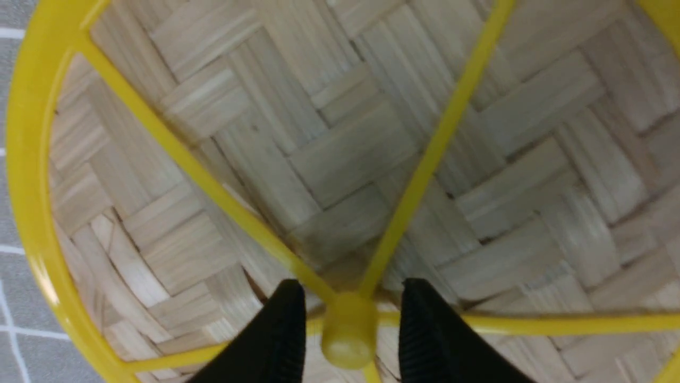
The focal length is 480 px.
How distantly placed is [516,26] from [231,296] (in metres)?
0.10

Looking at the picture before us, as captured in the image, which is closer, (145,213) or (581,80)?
(581,80)

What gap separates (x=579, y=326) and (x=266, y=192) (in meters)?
0.09

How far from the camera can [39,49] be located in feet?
0.43

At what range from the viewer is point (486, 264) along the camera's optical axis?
0.12 meters

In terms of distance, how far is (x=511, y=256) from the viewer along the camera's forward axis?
120mm

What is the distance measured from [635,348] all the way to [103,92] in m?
0.16

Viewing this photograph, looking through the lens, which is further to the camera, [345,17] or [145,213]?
[145,213]

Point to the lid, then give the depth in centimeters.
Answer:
[349,333], 11.8 centimeters

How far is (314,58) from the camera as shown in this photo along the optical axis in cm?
11.2

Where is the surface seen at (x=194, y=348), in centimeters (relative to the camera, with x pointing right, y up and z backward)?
(-4.7, -4.8, -15.5)

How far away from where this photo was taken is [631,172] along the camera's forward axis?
0.11 metres

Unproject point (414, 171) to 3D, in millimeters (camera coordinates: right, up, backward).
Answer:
(18, 6, -118)

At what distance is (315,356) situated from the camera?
14.5 centimetres

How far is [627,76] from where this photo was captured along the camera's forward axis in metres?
0.10

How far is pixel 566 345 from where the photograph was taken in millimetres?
128
